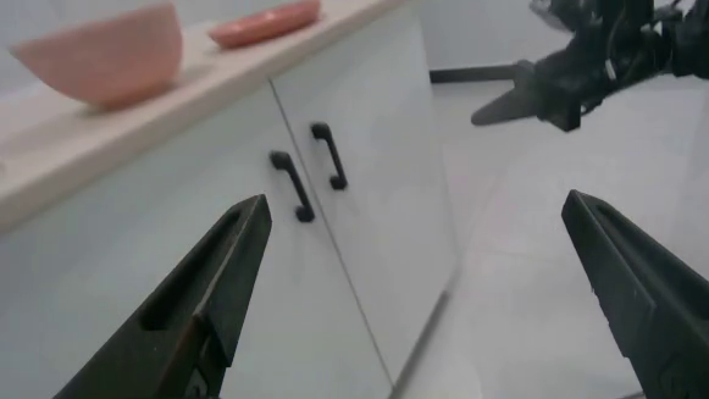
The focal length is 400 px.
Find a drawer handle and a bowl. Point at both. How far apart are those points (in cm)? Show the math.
Drawer handle: pixel (281, 158), depth ~ 47.3 cm
Bowl: pixel (106, 61), depth ~ 35.5 cm
Difference across the image ~ 14.2 cm
Depth difference = 47.3 - 35.5 = 11.8 cm
Straight-line distance = sqrt(difference across the image**2 + depth difference**2) = sqrt(14.2**2 + 11.8**2) = 18.5 cm
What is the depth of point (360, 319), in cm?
70.3
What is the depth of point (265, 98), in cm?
45.5
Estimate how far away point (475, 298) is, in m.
1.147
